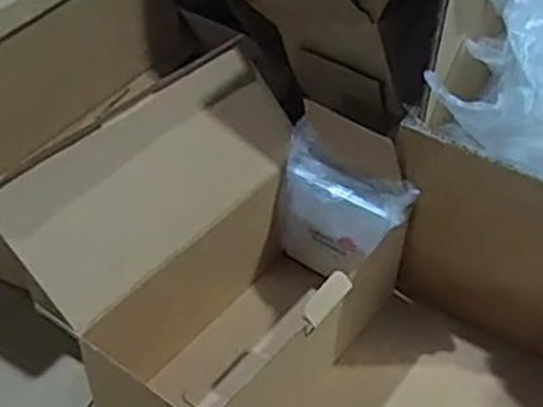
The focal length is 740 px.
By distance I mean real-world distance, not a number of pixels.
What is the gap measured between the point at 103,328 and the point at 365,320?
0.194 m

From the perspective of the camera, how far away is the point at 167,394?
19.22 inches

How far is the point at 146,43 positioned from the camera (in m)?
0.575

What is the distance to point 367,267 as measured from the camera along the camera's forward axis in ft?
1.545

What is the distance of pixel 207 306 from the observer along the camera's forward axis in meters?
0.513

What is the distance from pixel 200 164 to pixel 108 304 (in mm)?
108

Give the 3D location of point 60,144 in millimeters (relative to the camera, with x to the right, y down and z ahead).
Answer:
(-118, -33, 425)

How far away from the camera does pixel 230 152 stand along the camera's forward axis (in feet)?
1.611

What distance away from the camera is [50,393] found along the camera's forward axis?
1.601ft

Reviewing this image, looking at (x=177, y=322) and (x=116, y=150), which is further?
(x=177, y=322)

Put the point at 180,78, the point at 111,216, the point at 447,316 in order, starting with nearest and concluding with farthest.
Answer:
the point at 111,216 < the point at 180,78 < the point at 447,316

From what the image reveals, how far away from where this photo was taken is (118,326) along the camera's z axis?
43.4 centimetres

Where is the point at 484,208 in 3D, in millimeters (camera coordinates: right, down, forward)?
(138, 3, 468)

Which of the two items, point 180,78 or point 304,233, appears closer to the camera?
point 180,78

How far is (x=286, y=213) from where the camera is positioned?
1.775 feet

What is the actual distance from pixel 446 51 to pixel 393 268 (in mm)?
162

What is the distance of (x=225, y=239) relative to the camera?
491 millimetres

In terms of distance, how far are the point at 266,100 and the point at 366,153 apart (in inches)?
3.28

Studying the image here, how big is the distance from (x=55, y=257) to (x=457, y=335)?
28.6 cm

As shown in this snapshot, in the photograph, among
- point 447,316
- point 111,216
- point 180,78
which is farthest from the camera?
point 447,316

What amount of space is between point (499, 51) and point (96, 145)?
25.4 centimetres

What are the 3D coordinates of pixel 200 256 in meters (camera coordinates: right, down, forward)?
(-0.045, 0.034, 0.474)
